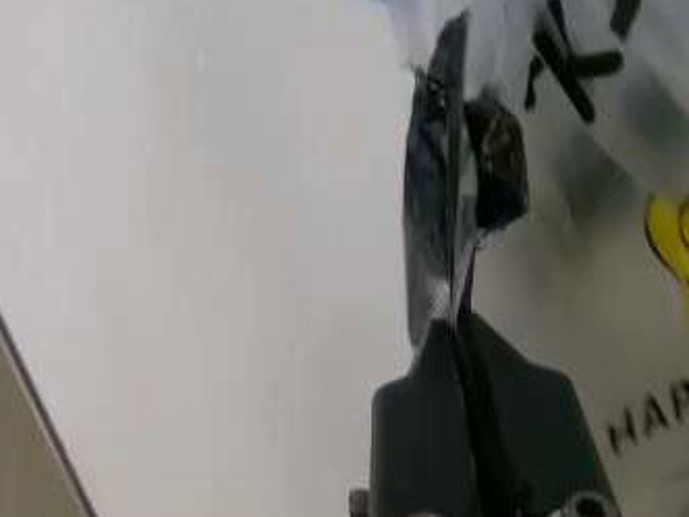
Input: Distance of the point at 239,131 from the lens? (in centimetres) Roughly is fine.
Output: 51 cm
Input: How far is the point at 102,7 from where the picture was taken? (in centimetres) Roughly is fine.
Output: 59 cm
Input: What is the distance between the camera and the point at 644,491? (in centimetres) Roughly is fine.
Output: 31 cm
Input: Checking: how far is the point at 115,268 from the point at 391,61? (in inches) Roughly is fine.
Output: 15 in
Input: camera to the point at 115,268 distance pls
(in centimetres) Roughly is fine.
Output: 68 cm
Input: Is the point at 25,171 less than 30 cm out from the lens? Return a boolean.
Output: false
